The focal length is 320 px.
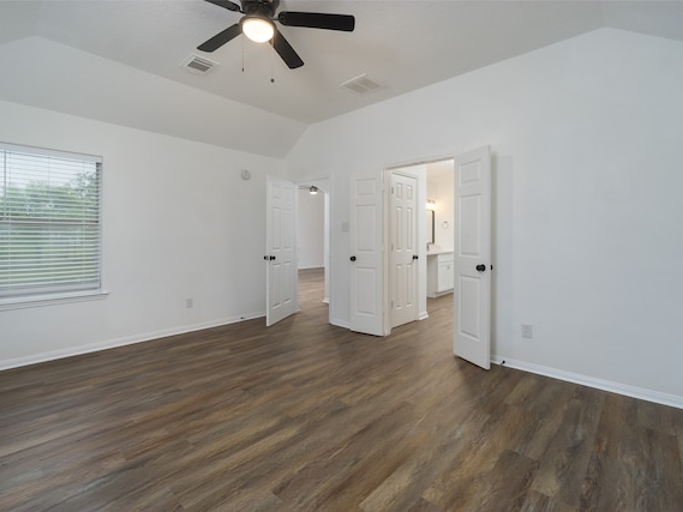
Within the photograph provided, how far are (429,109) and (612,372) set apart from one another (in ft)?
10.7

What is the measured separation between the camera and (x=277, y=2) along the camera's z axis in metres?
2.31

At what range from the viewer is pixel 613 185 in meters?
2.76

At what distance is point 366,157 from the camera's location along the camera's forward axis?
14.7 feet

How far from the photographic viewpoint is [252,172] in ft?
17.3

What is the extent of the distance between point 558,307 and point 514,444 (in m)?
1.55

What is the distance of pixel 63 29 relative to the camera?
2.74 metres

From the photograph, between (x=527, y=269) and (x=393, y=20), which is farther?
(x=527, y=269)

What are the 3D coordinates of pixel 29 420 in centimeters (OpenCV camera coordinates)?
(-231, 122, 232)

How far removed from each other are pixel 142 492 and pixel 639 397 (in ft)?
11.9

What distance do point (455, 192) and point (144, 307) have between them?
4138 mm

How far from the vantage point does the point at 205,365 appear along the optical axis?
10.9ft

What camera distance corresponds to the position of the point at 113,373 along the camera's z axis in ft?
10.3

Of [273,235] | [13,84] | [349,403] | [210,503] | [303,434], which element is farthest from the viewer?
[273,235]

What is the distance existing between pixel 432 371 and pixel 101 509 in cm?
264

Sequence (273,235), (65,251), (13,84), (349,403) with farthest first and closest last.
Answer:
(273,235), (65,251), (13,84), (349,403)

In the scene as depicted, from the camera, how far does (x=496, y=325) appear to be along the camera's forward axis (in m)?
3.36

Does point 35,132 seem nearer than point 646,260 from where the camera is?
No

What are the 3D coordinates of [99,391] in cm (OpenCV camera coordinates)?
(-213, 119, 276)

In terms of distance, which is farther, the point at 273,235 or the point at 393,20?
the point at 273,235

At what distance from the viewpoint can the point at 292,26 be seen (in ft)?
8.07

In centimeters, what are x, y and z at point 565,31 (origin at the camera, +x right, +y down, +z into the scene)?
(197, -197, 280)

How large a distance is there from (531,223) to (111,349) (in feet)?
16.1
